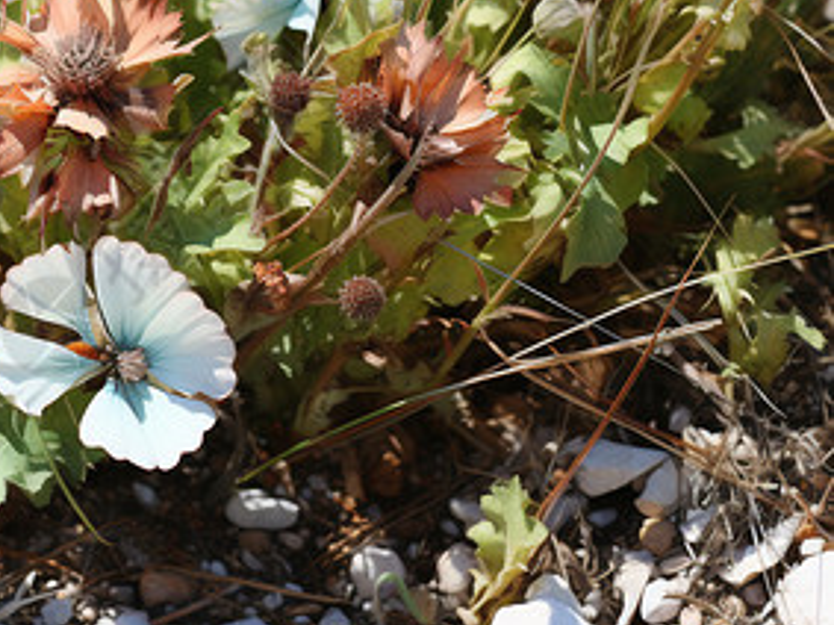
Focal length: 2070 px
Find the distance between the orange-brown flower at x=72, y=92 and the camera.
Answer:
around 15.7 in
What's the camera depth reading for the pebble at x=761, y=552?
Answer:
around 17.5 in
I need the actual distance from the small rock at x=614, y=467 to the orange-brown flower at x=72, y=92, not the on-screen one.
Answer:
around 6.1 in
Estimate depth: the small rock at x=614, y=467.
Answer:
around 18.0 in
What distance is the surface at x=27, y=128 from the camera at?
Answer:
around 15.7 in
